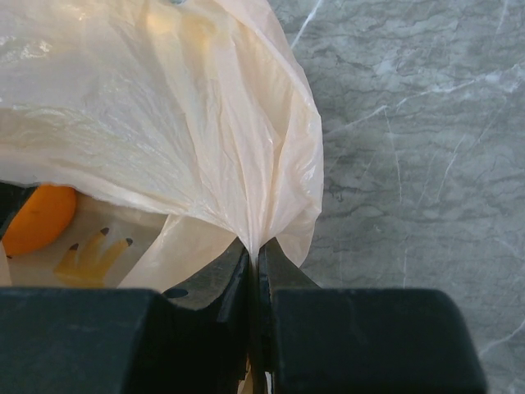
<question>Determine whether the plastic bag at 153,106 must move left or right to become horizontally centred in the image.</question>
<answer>right</answer>
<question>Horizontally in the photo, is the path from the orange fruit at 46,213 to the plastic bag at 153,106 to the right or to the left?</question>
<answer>right</answer>
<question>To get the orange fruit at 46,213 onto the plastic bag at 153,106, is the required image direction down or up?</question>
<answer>up</answer>
